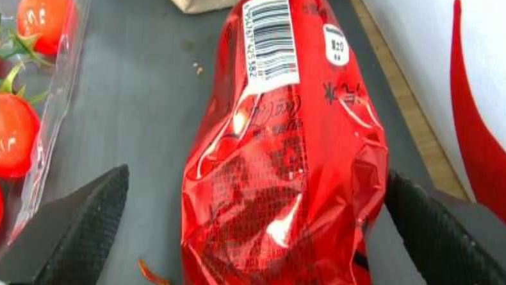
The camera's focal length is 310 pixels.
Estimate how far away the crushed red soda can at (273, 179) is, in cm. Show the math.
Physical size ~ 6.9 cm
Opposite edges: (183, 179), (386, 179)
Apparent size = 386 - 183 = 203 px
Distance = focal length * physical size / apparent size = 310 * 6.9 / 203 = 10.5 cm
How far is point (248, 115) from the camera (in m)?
0.108
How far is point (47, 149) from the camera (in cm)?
14.5
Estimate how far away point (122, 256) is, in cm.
13.5
